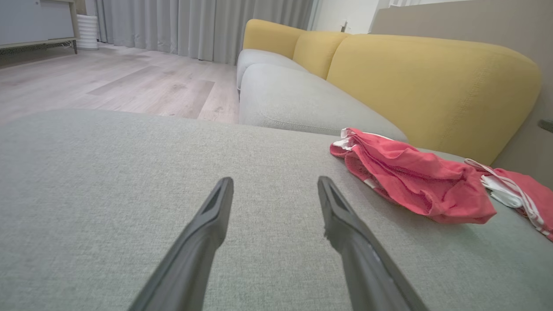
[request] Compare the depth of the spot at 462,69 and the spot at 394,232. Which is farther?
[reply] Probably the spot at 462,69.
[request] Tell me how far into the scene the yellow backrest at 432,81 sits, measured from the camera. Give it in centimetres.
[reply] 75.5 centimetres or so.
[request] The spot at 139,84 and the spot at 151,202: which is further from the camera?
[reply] That would be the spot at 139,84.
